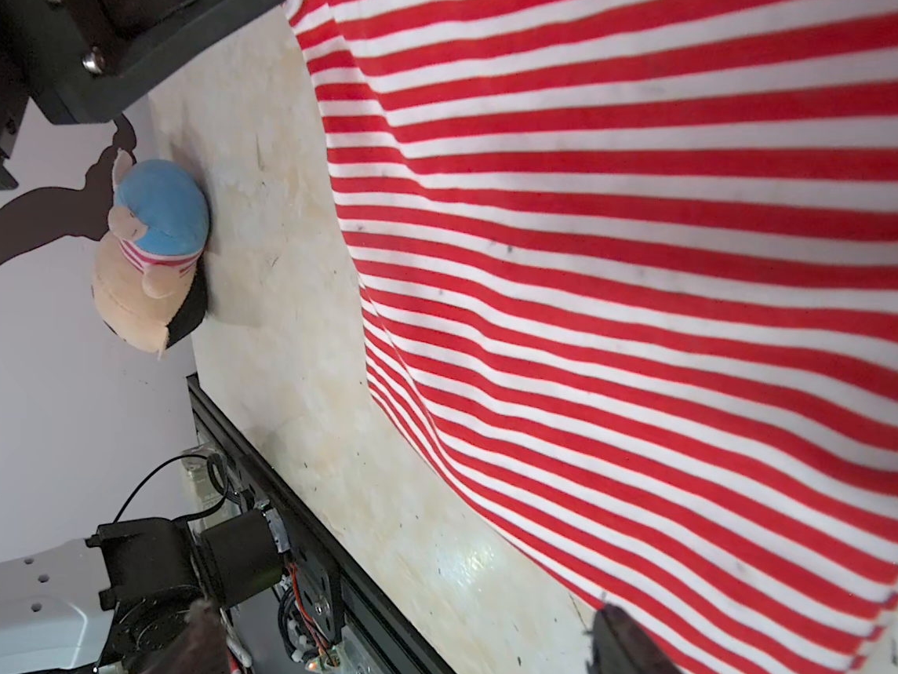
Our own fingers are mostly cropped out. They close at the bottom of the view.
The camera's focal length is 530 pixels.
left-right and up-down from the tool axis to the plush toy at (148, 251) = Left: 0.222 m, down: 0.042 m.
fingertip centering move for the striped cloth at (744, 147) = Right: 0.071 m, up: 0.073 m.
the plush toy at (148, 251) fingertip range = 0.424 m.
